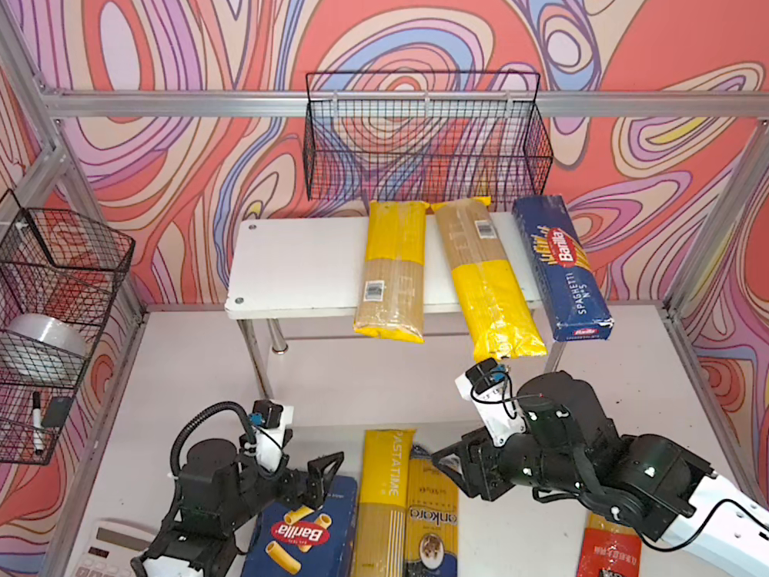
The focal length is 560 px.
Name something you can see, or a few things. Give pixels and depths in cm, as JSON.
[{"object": "blue Barilla spaghetti box", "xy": [579, 312], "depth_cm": 69.0}, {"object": "clear yellow-top spaghetti bag", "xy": [392, 306], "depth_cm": 72.4}, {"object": "blue Barilla rigatoni box", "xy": [295, 562], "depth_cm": 81.2}]
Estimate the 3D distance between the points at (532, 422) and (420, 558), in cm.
40.3
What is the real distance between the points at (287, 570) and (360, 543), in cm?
12.2
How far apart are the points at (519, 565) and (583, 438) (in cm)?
43.9
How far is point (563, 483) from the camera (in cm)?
56.6
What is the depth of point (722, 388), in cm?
113.3
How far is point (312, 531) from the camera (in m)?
0.84
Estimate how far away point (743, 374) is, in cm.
106.1
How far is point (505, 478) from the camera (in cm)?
62.5
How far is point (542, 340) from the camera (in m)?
0.69
